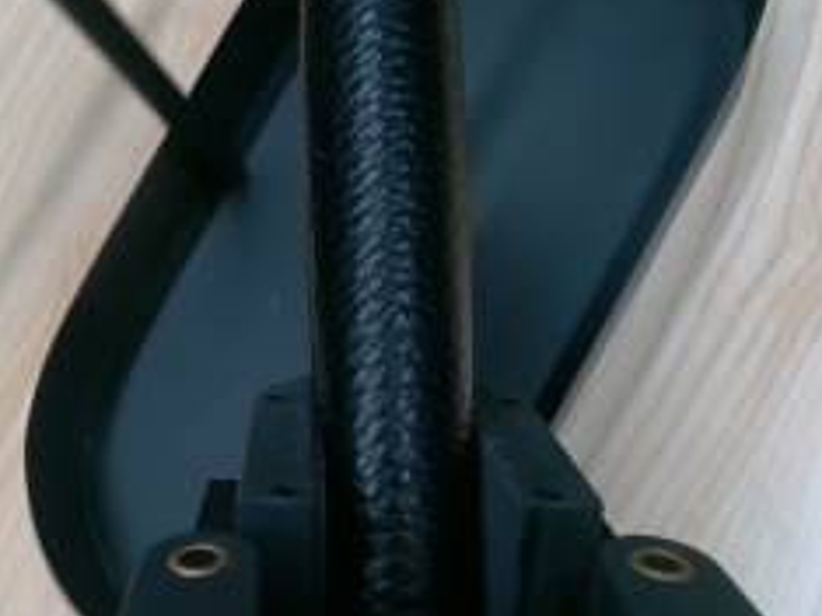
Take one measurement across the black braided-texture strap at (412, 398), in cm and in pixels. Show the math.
Real span ≈ 1.9 cm
Edges: (316, 399), (470, 398)
Span in pixels = √((470 − 316)² + (399 − 398)²) = 154 px
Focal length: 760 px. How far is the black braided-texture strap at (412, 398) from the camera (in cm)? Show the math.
Depth = focal length × real span ÷ span in pixels = 760 × 1.9 ÷ 154 = 9.4 cm
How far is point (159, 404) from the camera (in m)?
0.266
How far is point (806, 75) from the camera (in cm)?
21.7
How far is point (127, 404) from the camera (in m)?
0.271
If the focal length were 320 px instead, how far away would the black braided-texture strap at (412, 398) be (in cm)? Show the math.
Depth = focal length × real span ÷ span in pixels = 320 × 1.9 ÷ 154 = 3.9 cm
